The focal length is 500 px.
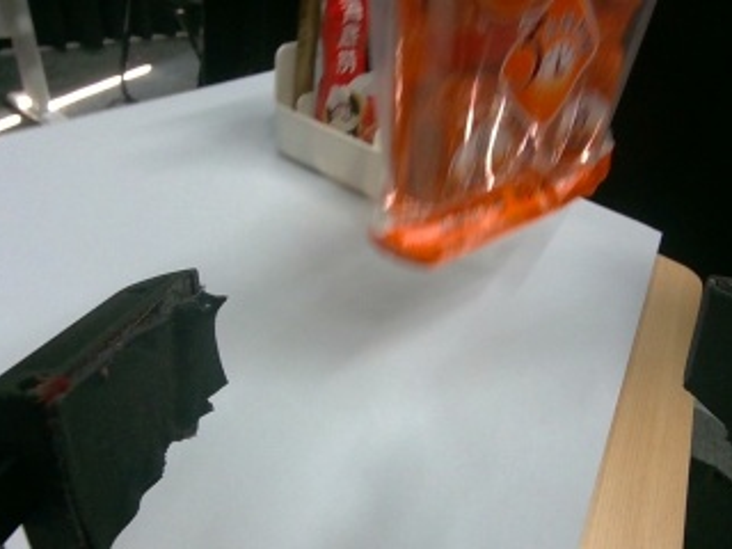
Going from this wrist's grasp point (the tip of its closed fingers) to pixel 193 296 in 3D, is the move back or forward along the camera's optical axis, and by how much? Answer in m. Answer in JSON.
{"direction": "back", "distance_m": 0.031}

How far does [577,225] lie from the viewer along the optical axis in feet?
1.583

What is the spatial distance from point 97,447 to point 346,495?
192 mm

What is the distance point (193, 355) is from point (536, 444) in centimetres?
24.4

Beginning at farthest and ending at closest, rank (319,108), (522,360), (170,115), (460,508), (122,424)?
1. (170,115)
2. (319,108)
3. (522,360)
4. (460,508)
5. (122,424)

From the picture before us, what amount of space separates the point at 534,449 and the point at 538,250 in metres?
0.211

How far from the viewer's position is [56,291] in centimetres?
30.1

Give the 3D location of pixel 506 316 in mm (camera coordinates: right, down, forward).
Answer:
(103, 31, 356)

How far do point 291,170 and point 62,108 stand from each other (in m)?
1.713

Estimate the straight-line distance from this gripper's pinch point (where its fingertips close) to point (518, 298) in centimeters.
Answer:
28.0

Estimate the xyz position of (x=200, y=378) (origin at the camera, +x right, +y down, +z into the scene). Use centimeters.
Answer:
(-2.8, 1.7, 8.5)

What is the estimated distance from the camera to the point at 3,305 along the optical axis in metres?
0.286

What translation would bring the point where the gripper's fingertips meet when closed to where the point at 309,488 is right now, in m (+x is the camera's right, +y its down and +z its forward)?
(-0.044, 0.093, 0.122)

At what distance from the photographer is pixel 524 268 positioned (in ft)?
1.335

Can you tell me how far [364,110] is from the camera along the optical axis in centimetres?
44.1

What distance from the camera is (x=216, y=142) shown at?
18.66 inches

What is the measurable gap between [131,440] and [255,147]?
442mm

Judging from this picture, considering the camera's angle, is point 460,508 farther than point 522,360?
No

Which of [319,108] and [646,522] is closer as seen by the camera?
[646,522]

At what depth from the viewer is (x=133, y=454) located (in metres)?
0.070

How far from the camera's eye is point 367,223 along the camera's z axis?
0.415 meters

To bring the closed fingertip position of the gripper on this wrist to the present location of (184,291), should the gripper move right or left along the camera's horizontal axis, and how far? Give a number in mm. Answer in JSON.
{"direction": "left", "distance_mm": 46}

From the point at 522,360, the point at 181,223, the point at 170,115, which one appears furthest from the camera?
the point at 170,115

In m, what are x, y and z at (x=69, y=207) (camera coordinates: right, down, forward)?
(-0.208, -0.048, 0.363)

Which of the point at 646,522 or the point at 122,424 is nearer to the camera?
the point at 122,424

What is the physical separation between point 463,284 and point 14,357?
278 millimetres

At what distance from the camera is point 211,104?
0.535 metres
